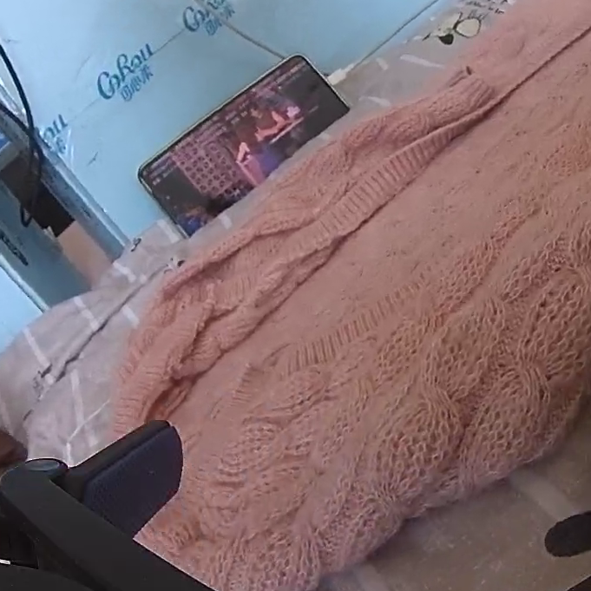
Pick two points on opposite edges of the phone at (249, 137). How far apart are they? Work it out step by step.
True size: about 15.7 cm
Opposite edges: (160, 206), (326, 80)
Size in pixels = sqrt((326 - 160)^2 + (206 - 80)^2) = 208 px
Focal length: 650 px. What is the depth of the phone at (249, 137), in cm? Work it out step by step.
Depth = focal length * true size / size in pixels = 650 * 15.7 / 208 = 49.1 cm
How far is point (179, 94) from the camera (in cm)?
45.9
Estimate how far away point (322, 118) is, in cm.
47.9
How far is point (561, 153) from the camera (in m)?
0.216
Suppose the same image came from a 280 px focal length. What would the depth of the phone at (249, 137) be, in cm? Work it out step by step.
Depth = focal length * true size / size in pixels = 280 * 15.7 / 208 = 21.1 cm
